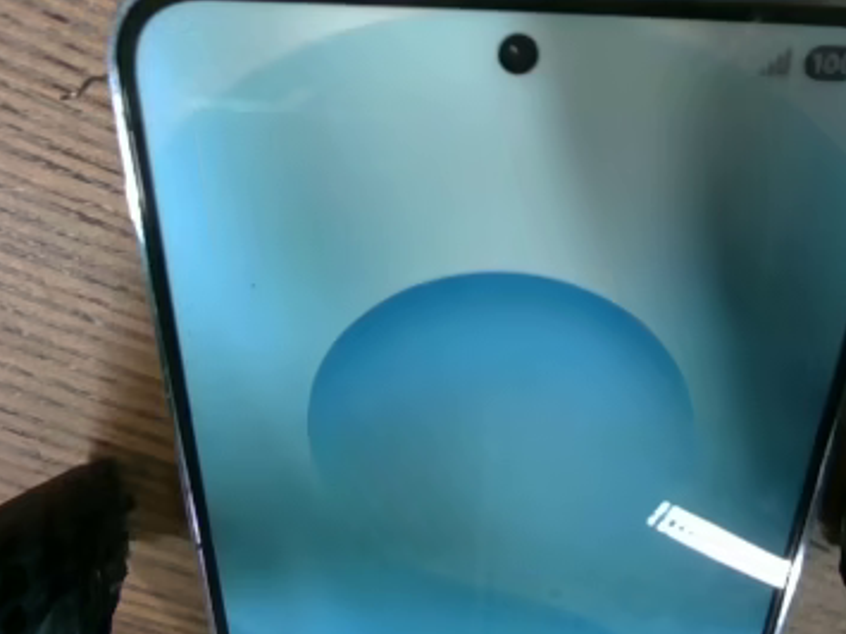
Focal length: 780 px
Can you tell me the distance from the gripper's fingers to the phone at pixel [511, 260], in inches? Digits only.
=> 1.4
